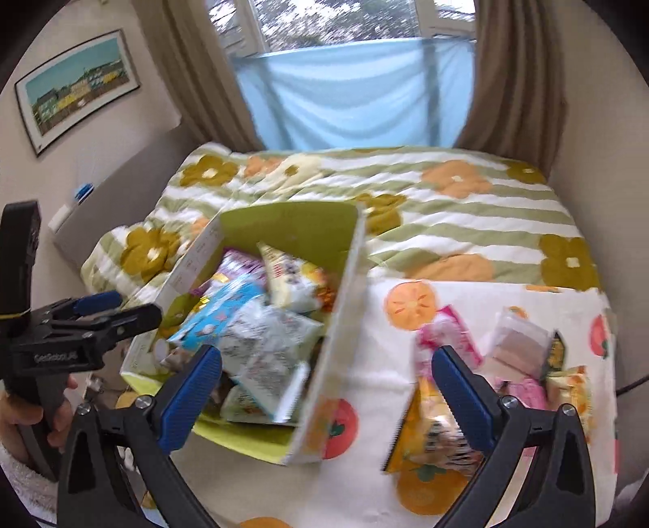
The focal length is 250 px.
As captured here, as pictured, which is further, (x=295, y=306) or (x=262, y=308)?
(x=295, y=306)

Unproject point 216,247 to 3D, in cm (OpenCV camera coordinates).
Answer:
(-18.6, -5.1, 40.0)

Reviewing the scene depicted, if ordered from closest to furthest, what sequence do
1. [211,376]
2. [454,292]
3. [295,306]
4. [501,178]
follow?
[211,376]
[295,306]
[454,292]
[501,178]

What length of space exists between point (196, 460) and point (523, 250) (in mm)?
887

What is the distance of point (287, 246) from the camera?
42.1 cm

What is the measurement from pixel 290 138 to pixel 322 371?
5.251ft

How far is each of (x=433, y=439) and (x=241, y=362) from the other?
0.193 meters

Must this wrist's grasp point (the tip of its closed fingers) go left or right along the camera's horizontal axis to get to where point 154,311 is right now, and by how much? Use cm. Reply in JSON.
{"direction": "left", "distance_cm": 11.7}

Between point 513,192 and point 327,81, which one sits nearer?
point 513,192

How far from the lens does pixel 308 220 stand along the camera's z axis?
0.374 meters

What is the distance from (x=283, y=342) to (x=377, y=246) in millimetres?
505

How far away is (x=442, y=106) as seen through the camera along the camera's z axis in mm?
1041

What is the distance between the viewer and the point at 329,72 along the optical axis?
1038 mm

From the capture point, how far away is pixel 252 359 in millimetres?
209

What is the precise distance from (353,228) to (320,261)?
0.092 meters

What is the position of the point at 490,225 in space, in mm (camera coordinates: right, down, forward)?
(520, -162, 649)

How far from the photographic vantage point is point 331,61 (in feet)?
3.220

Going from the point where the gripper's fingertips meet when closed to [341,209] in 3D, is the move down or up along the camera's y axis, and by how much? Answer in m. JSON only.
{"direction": "up", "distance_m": 0.131}

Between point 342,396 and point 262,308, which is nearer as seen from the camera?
point 262,308

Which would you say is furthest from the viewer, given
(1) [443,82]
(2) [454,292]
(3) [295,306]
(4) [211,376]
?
(1) [443,82]

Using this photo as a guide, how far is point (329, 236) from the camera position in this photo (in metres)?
0.381

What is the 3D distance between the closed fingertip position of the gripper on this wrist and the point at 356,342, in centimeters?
19.7

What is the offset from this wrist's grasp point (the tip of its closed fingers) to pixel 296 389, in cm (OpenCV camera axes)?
(-2.7, 6.6, 8.3)

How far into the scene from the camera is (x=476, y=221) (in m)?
0.672

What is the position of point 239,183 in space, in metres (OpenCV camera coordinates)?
(-0.406, -0.445, 1.088)

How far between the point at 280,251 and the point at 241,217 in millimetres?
90

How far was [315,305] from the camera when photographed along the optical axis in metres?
0.288
